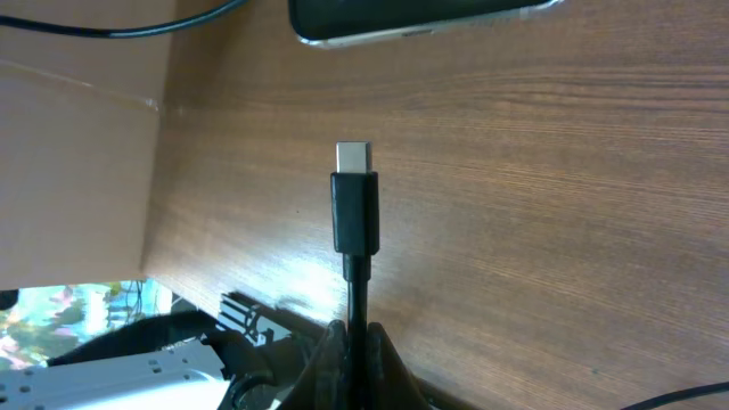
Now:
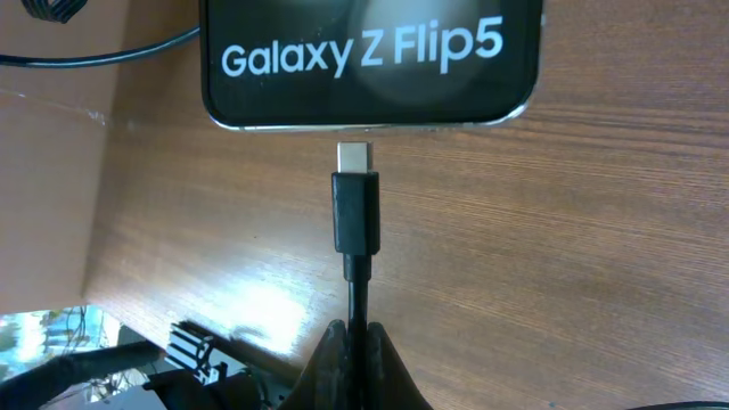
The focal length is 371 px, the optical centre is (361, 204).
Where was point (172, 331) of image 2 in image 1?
[222, 301]
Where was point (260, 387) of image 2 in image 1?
[304, 351]
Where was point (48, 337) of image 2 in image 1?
[110, 313]
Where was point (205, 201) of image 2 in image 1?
[251, 179]
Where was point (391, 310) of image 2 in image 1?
[430, 279]
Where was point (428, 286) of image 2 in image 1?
[468, 255]
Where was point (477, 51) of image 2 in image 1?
out of view
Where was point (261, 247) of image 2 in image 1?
[304, 221]
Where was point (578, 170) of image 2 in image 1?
[626, 134]
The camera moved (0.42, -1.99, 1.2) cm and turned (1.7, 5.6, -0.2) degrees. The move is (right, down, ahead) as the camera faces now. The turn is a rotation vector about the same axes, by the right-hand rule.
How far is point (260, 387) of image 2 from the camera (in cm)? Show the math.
In image 1: (304, 351)
Lens distortion: small
Without the rotation = (304, 351) rotated by (-1.7, -5.6, 0.2) degrees = (265, 367)
Parallax in y = 367 − 387 = -20 px
Pixels from centre = 367 − 204 = 163 px
Depth = (focal length × move down − pixels from centre × move ahead) ÷ parallax = (371 × (-1.99) − 163 × 1.2) ÷ (-20) = (-738.29 − 195.6) ÷ (-20) = -933.89 ÷ (-20) = 46.7 cm
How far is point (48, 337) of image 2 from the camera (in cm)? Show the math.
In image 1: (110, 313)
Lens distortion: small
Without the rotation = (110, 313) rotated by (-1.7, -5.6, 0.2) degrees = (50, 333)
Parallax in y = 333 − 337 = -4 px, too small to triangulate
Depth ≈ 208.5 cm
